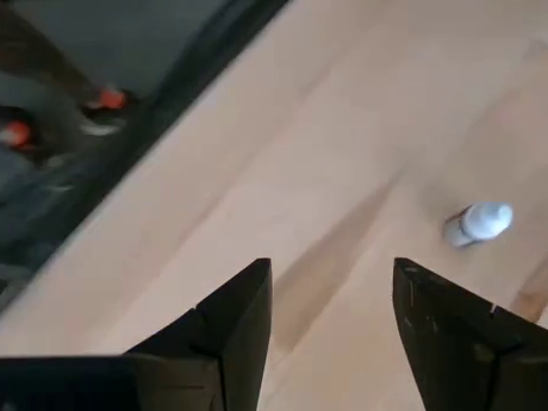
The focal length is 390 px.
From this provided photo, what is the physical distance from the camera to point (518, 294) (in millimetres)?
198

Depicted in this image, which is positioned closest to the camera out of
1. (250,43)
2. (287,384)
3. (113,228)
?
(287,384)

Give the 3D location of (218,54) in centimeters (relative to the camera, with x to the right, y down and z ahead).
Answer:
(-3.4, -9.4, 24.1)

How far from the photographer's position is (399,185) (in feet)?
0.71

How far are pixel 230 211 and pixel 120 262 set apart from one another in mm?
65

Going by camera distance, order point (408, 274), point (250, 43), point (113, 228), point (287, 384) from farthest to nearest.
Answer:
point (250, 43) > point (113, 228) > point (287, 384) > point (408, 274)

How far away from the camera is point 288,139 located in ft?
0.74

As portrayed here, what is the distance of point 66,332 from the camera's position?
0.678ft

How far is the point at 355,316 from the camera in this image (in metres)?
0.20

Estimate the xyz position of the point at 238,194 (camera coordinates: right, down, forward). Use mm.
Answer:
(-19, -6, 219)

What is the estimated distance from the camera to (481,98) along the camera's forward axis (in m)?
0.23

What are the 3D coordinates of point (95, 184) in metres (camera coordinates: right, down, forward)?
(-0.100, -0.012, 0.223)

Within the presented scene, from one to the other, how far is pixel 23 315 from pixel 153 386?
21.2 centimetres

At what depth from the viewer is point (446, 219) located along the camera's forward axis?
0.687 feet

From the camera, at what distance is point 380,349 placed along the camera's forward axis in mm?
196

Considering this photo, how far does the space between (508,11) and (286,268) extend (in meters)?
0.22

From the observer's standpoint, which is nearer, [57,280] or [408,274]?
[408,274]

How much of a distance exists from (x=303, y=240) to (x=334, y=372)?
0.229ft

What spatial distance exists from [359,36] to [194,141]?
0.400 ft

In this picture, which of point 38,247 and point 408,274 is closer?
point 408,274

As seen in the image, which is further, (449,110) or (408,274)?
(449,110)

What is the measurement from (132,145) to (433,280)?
192mm

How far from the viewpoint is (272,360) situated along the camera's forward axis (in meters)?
0.20
